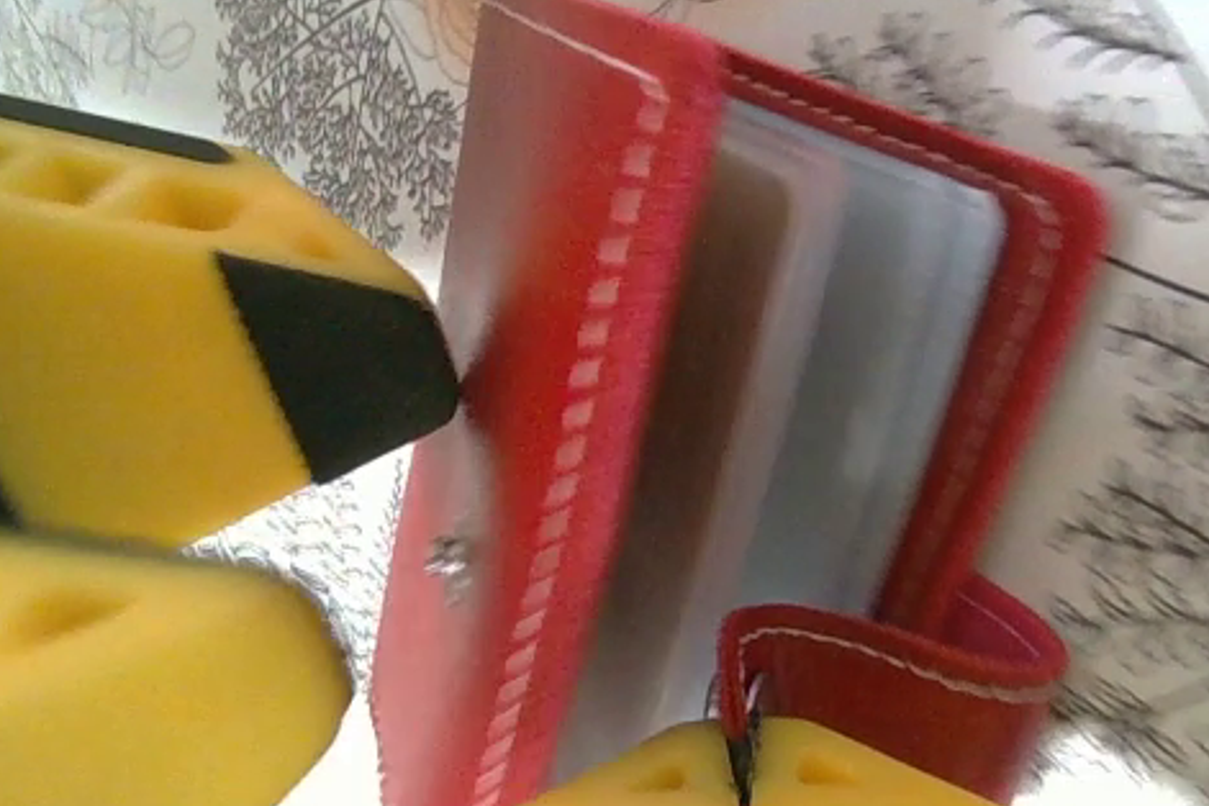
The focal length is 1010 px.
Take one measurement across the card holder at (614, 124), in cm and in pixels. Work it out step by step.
Physical size ≈ 5.7 cm
Opposite edges: (459, 419), (995, 508)
Size in pixels = √((995 - 459)² + (508 - 419)²) = 543 px
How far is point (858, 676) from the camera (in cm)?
9.2
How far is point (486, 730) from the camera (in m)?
0.09
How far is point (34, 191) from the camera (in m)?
0.10
